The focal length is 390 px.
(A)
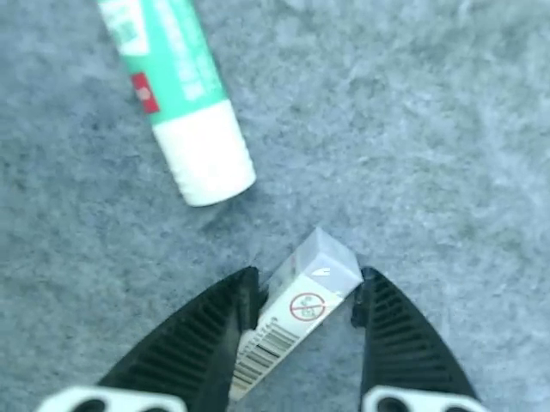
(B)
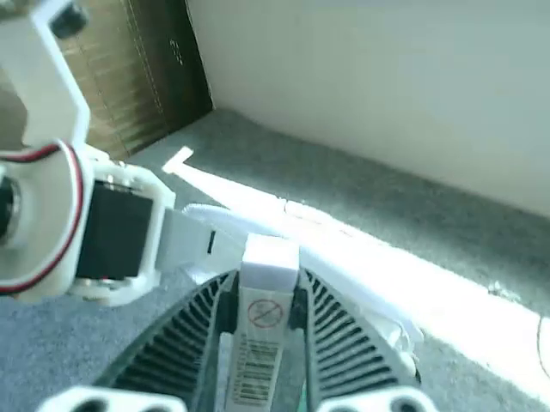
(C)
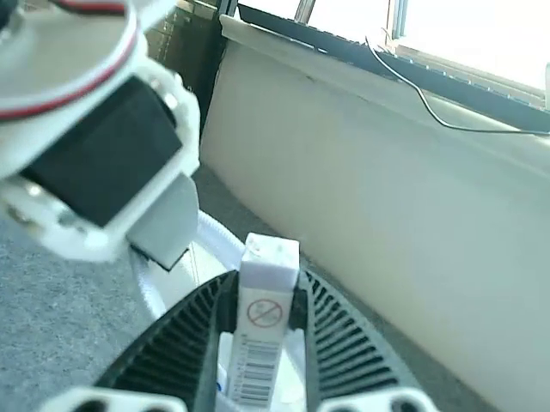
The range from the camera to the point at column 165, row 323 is 9.7 cm.
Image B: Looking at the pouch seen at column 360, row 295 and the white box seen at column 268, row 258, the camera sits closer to the white box.
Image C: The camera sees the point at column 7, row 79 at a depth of 6.7 cm.
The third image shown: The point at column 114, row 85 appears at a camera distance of 7.5 cm.
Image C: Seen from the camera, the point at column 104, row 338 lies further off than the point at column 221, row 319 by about 22.4 cm.
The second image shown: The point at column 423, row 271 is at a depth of 41.3 cm.
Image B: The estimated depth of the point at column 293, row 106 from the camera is 64.8 cm.
